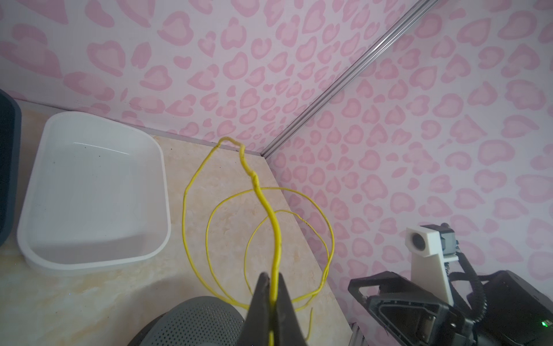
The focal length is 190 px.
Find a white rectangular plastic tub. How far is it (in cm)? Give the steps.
Position in the image: (95, 220)
Edges: (83, 273), (120, 123)
Span in pixels = sqrt((120 - 83)^2 + (273 - 123)^2) = 154 px
Actual span: about 24.7 cm
Distance from the camera = focal length * actual span / span in pixels = 190 * 24.7 / 154 = 30.5 cm
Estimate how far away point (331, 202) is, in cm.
79.1
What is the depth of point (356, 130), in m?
0.747
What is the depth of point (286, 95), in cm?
69.1
